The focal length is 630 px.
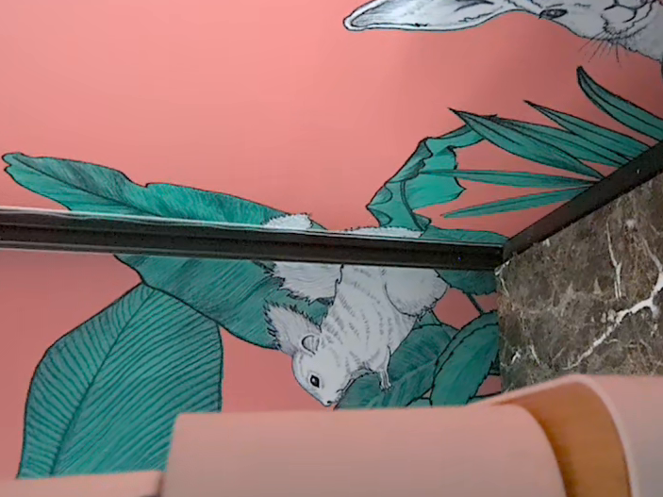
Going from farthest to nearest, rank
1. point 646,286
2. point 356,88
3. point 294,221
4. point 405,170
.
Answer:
point 294,221, point 405,170, point 646,286, point 356,88

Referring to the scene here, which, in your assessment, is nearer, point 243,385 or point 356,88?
point 356,88

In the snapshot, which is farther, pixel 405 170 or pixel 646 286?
pixel 405 170

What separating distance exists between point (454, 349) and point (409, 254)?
0.135m

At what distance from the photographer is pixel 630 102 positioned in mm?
455

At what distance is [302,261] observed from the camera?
866mm

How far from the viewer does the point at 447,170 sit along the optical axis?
0.621 meters

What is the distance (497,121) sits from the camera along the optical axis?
1.685 feet

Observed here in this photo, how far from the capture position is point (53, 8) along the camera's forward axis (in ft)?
1.409

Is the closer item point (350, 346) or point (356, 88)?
point (356, 88)

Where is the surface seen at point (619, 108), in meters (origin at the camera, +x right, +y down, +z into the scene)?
(0.231, -0.103, 0.466)

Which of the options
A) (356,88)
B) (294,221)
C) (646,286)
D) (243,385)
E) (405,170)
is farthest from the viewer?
(243,385)

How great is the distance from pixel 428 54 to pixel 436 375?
0.523 metres

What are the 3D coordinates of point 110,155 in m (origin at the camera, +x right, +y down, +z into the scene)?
(-0.188, -0.083, 0.632)

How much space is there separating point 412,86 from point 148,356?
49.0 cm

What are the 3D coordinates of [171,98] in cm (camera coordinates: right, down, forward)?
(-11.7, -11.1, 52.7)

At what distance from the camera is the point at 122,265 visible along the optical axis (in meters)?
0.843

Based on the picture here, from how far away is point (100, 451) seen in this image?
798 millimetres

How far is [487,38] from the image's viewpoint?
0.401 m

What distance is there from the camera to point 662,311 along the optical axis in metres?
0.491

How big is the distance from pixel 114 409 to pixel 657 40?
68.1 centimetres

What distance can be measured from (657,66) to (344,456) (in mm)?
408

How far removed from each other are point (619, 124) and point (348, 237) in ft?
1.334
